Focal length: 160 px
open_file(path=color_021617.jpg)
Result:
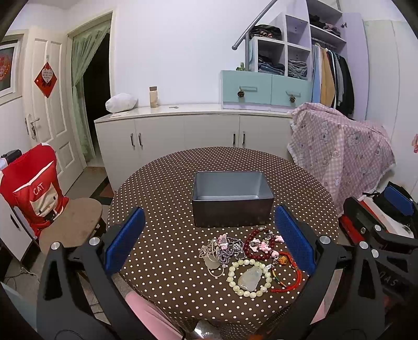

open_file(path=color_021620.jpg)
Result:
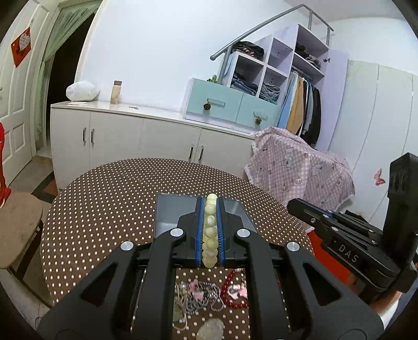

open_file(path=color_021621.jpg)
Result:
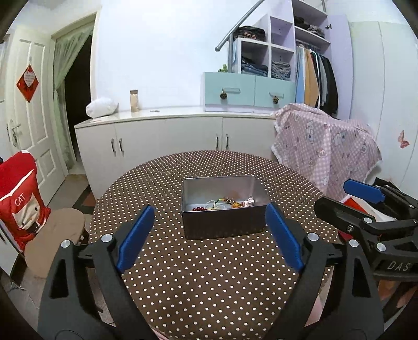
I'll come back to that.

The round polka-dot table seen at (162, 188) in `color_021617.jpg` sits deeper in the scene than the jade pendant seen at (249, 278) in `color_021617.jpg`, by 21.1 centimeters.
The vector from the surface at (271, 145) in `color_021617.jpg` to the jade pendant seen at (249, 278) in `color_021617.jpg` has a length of 108.7 centimeters.
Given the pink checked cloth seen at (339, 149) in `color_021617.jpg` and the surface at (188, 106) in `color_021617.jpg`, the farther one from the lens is the surface at (188, 106) in `color_021617.jpg`.
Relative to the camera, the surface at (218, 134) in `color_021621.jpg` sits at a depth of 108.9 centimeters.
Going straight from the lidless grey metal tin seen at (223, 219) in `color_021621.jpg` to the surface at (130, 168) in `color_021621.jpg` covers 107.3 centimeters.
